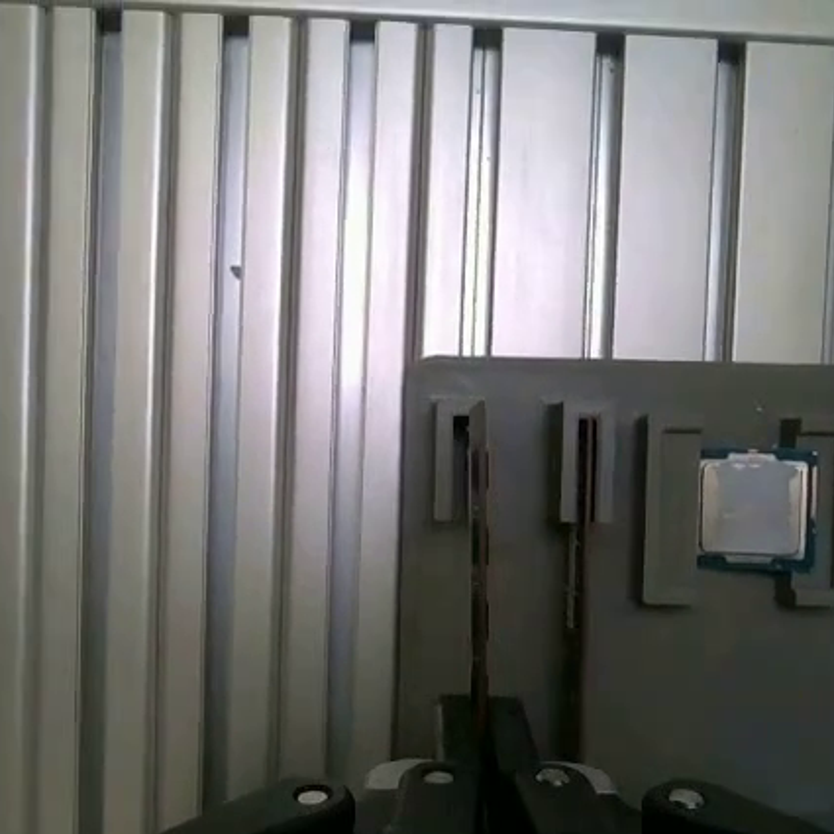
Quick check: width of the processor chip?
a) 1.6 cm
b) 3.3 cm
c) 6.8 cm
=> b
